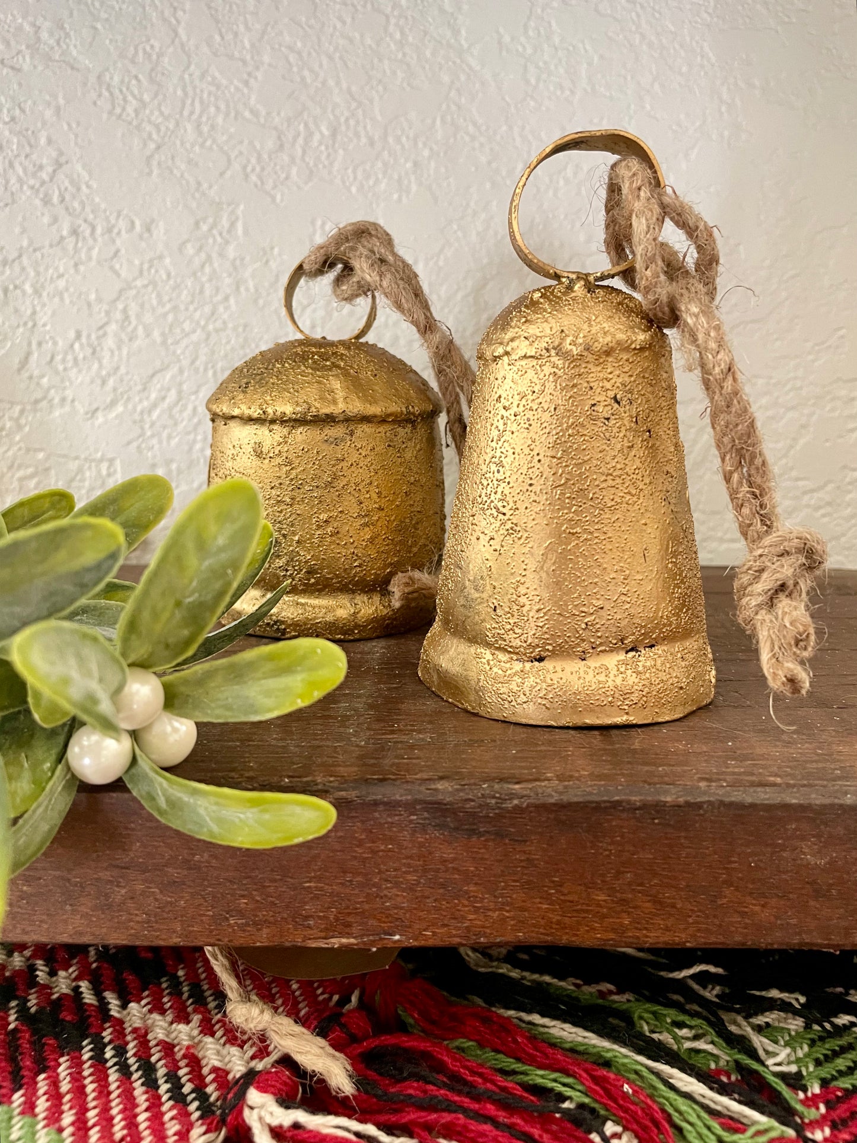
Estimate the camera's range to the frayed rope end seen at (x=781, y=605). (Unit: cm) 27.5 cm
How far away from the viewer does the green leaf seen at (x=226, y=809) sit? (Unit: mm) 237 mm
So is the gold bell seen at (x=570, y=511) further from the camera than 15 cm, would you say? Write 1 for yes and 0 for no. 1
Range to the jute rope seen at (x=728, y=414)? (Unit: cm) 29.2 cm
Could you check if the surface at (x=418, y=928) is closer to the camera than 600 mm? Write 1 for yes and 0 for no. 1
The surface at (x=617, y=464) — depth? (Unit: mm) 304 mm
